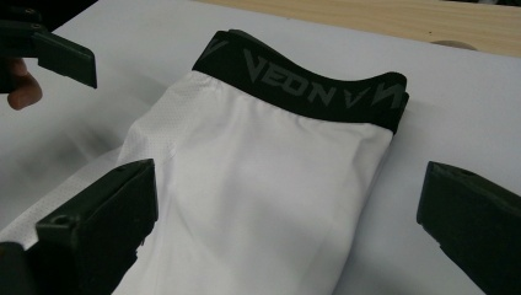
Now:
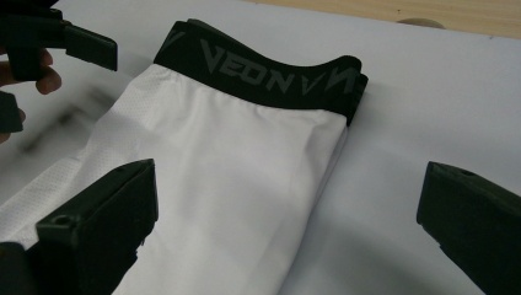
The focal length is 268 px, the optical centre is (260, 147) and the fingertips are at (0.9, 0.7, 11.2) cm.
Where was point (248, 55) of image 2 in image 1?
[290, 67]
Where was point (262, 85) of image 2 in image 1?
[304, 97]
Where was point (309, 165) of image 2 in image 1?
[356, 177]
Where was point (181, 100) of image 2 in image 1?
[221, 107]
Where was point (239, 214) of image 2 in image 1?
[281, 223]
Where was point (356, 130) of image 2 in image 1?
[398, 147]
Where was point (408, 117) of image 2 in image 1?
[451, 136]
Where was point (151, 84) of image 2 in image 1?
[191, 90]
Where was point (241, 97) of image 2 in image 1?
[283, 107]
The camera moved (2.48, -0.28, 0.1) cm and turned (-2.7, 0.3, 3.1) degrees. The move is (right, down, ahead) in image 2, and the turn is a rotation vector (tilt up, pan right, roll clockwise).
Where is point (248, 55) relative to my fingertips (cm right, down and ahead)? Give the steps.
In image 1: (290, 67)
Lens distortion: small
Without the rotation = (290, 67) rotated by (2.7, -0.3, -3.1) degrees = (284, 52)
Shift in x = 284 - 248 = 36 px
Pixels from centre = 284 - 260 = 24 px
Depth = (focal length * move right - pixels from centre * move ahead) / shift = (268 * 2.48 - 24 * 0.1) / 36 = (664.64 - 2.4) / 36 = 662.24 / 36 = 18.4 cm
Right of the camera = (x - centre x) * depth / focal length = (248 - 260) * 18.4 / 268 = -0.8 cm
Down from the camera = (y - centre y) * depth / focal length = (55 - 147) * 18.4 / 268 = -6.3 cm
From the fingertips = (right, down, depth) - fingertips = (-0.8, -6.3, 18.4) - (0.9, 0.7, 11.2) = (-1.7, -7.0, 7.2) cm
Between the fingers? no
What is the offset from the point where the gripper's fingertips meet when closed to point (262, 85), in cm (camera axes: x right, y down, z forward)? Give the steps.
In image 1: (304, 97)
Lens distortion: small
Without the rotation = (304, 97) rotated by (2.7, -0.3, -3.1) degrees = (300, 82)
Shift in x = 300 - 262 = 38 px
Pixels from centre = 300 - 260 = 40 px
Depth = (focal length * move right - pixels from centre * move ahead) / shift = (268 * 2.48 - 40 * 0.1) / 38 = (664.64 - 4) / 38 = 660.64 / 38 = 17.4 cm
Right of the camera = (x - centre x) * depth / focal length = (262 - 260) * 17.4 / 268 = 0.1 cm
Down from the camera = (y - centre y) * depth / focal length = (85 - 147) * 17.4 / 268 = -4.0 cm
From the fingertips = (right, down, depth) - fingertips = (0.1, -4.0, 17.4) - (0.9, 0.7, 11.2) = (-0.8, -4.7, 6.2) cm
Between the fingers? no
